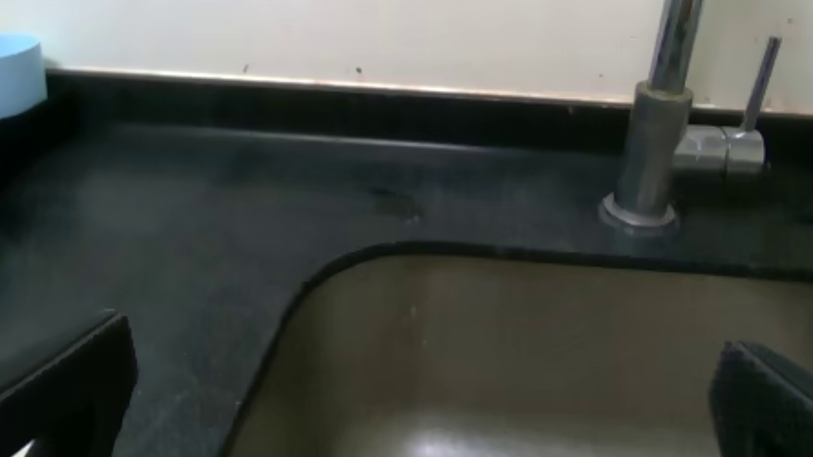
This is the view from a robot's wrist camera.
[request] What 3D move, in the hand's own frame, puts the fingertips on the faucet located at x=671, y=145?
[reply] Right: 16.3 cm, down: 11.7 cm, forward: 28.9 cm
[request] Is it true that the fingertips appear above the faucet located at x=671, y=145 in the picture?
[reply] No
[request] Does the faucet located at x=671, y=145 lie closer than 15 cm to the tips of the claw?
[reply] No
